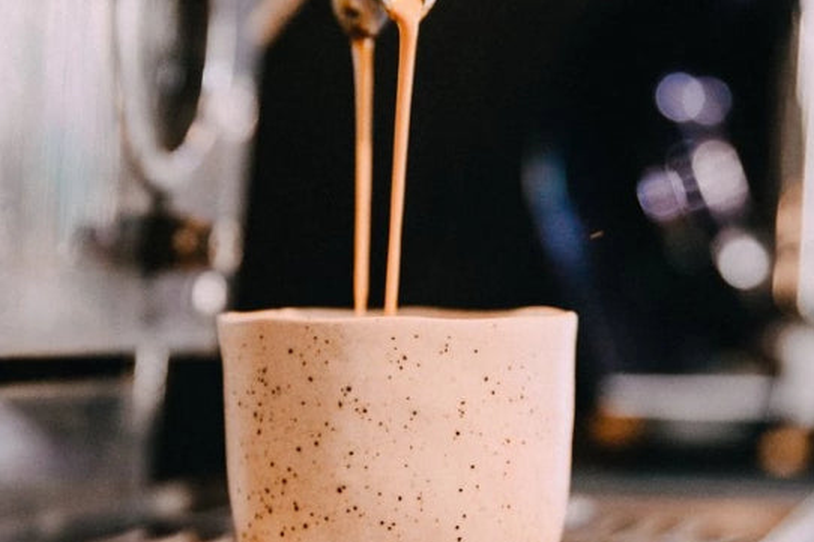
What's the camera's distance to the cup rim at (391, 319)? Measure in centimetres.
50.3 cm
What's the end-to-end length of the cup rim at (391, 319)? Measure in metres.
0.063 m
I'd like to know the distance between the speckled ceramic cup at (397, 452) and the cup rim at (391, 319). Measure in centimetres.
2.3 cm
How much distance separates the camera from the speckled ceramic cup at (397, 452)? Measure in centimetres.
50.3 cm
